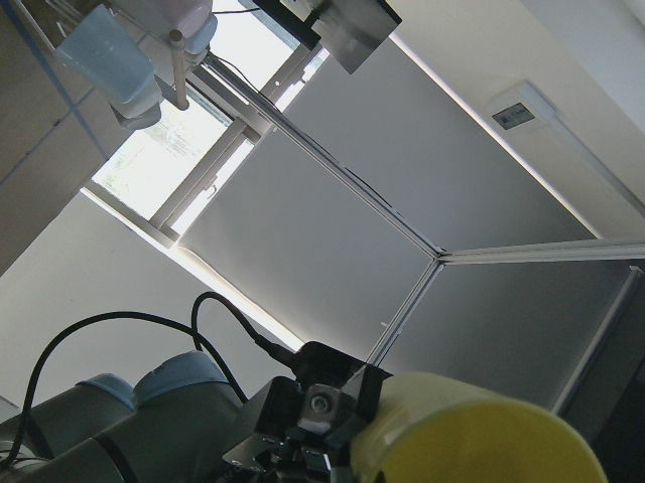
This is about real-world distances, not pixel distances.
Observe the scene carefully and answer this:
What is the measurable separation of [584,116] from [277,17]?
185.9 cm

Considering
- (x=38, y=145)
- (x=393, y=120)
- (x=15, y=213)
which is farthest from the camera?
(x=393, y=120)

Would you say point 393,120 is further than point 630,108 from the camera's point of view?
Yes

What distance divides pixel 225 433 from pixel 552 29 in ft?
7.411

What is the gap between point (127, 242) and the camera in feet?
7.401

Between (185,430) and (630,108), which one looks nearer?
(185,430)

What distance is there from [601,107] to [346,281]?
4.903ft

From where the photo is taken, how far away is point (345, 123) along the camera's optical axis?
102.99 inches

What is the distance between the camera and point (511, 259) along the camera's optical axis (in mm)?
1122

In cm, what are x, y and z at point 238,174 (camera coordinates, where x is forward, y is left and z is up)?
(242.6, 43.8, 36.1)

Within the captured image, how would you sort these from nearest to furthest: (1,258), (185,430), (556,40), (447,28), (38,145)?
1. (185,430)
2. (38,145)
3. (1,258)
4. (556,40)
5. (447,28)

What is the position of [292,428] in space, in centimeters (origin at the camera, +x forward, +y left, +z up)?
(21.8, 1.4, -8.6)

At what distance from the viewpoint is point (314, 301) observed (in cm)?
249.7

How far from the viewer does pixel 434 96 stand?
2733 millimetres

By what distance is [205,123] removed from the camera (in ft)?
8.817

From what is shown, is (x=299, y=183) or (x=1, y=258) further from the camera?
(x=299, y=183)

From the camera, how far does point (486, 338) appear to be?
2797 mm

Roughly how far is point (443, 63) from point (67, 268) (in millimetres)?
2218

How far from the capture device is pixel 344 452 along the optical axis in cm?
22.0

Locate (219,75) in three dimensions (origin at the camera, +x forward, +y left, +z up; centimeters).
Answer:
(129.8, 28.7, 46.7)

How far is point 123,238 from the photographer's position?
2253mm

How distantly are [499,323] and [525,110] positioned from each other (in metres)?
1.237

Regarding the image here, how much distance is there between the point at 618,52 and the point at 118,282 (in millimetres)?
2545
